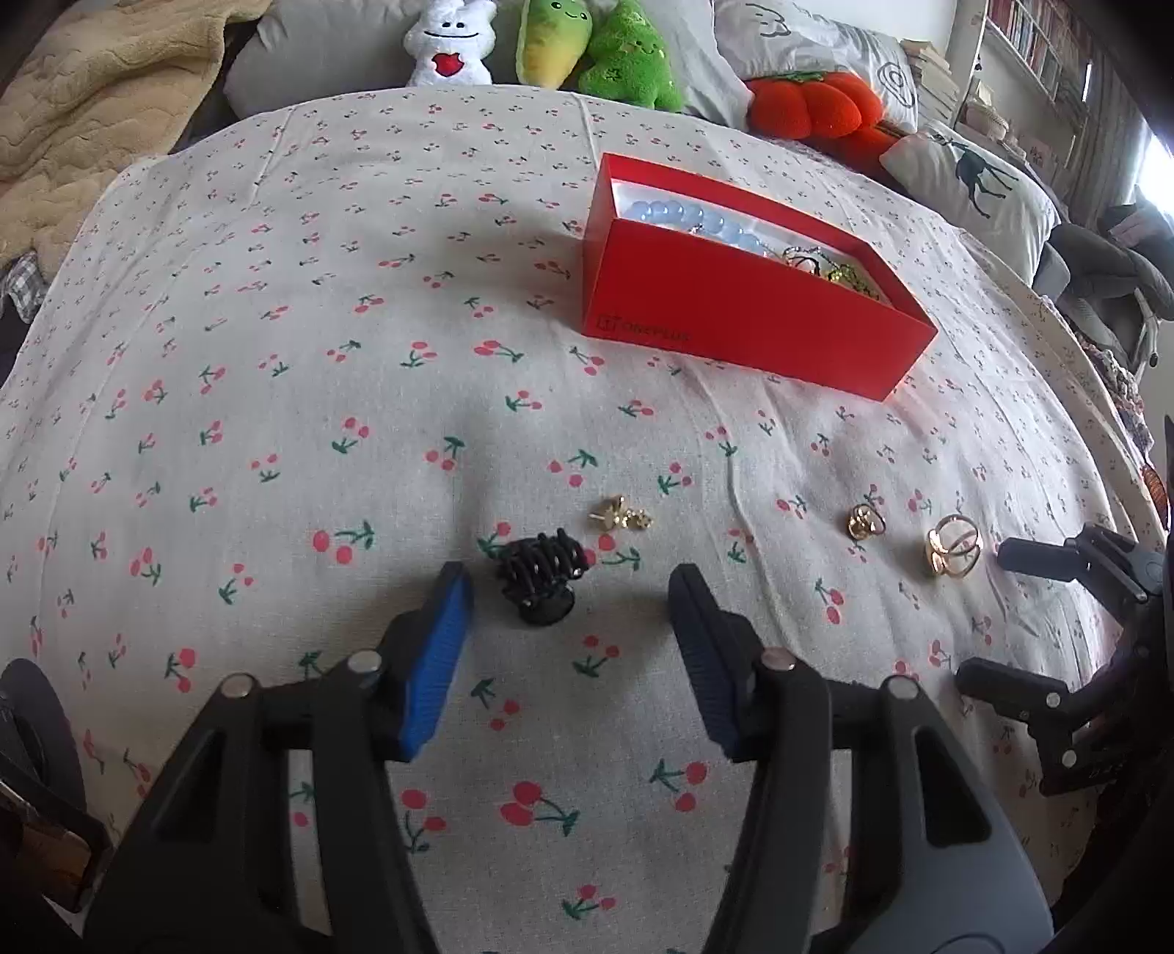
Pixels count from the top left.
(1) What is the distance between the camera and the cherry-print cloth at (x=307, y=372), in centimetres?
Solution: 14.6 centimetres
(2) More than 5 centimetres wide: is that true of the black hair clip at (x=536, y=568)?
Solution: nope
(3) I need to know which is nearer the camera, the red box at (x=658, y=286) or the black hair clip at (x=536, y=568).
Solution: the black hair clip
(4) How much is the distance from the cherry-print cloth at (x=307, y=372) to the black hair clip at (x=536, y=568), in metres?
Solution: 0.113 metres
